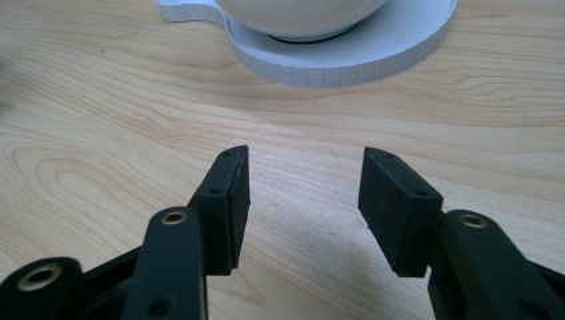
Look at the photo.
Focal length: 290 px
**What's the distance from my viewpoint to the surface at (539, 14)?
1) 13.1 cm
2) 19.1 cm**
2

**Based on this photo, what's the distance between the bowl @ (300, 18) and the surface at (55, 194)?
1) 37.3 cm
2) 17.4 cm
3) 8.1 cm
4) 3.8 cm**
2

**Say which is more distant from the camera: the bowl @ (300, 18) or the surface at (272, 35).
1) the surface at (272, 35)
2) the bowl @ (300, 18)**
1

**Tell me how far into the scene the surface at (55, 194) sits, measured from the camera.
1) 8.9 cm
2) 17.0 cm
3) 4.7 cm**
2

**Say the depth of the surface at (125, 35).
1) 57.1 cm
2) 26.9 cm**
2

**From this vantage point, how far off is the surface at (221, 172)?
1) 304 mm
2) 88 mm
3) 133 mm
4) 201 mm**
2

